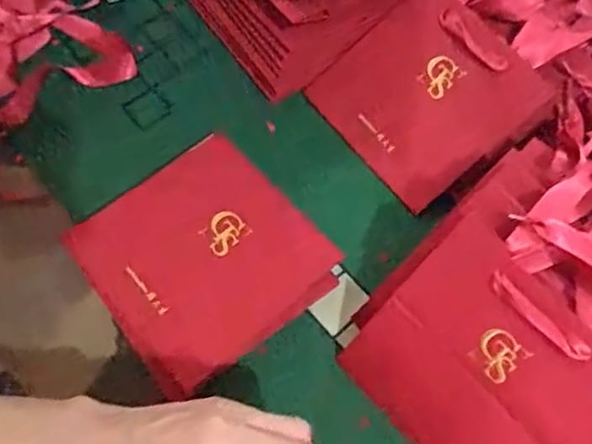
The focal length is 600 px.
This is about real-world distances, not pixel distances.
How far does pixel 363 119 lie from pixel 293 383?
0.684ft

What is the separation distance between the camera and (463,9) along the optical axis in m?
0.45

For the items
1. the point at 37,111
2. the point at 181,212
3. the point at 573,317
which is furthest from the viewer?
the point at 37,111

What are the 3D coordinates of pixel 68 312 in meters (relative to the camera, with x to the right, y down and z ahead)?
(-0.157, 0.063, 0.429)

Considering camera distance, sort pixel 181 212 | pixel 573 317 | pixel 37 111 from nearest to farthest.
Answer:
pixel 573 317 → pixel 181 212 → pixel 37 111

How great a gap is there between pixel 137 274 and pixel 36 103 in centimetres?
16.8

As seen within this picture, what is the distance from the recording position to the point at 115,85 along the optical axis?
1.617 ft

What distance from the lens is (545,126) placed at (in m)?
0.44

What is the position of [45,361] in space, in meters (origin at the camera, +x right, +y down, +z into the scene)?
(-0.173, 0.097, 0.428)

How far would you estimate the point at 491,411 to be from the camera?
0.37m

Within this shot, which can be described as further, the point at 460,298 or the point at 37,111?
the point at 37,111

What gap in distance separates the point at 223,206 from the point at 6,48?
23.2 cm

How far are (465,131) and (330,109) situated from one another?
0.348 feet

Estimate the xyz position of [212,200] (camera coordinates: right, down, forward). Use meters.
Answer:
(-0.059, -0.016, 0.435)

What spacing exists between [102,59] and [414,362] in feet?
1.11

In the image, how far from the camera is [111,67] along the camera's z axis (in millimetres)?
491

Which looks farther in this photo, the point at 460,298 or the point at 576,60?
the point at 576,60

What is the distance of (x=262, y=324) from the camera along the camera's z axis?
0.42 metres

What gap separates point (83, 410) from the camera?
32.0cm

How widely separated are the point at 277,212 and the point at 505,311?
173mm

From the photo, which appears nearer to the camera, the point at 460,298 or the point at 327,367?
the point at 460,298

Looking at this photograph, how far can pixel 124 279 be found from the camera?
1.341 ft

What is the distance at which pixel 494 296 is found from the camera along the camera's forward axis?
0.36m
